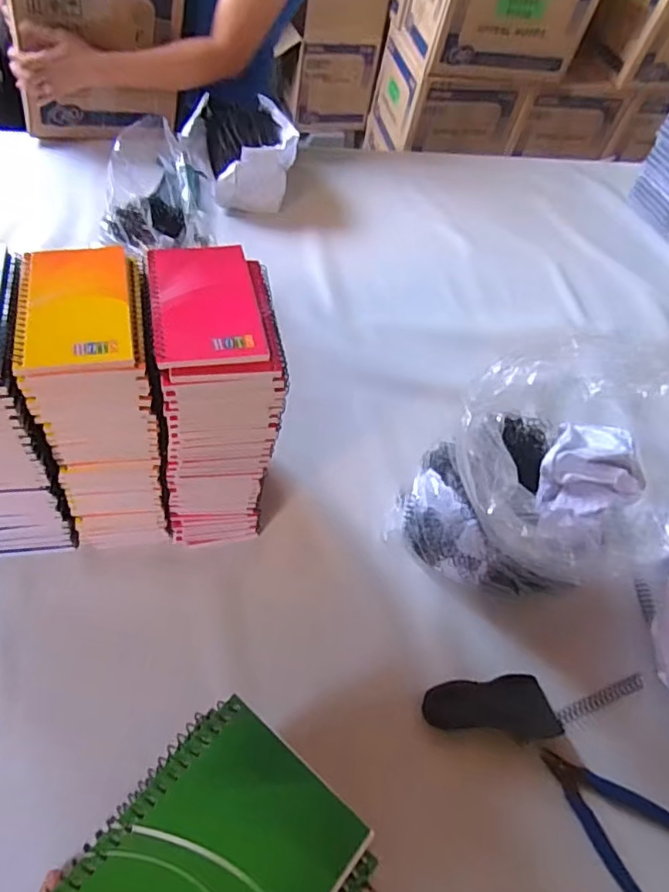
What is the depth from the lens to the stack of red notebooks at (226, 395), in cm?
53.7
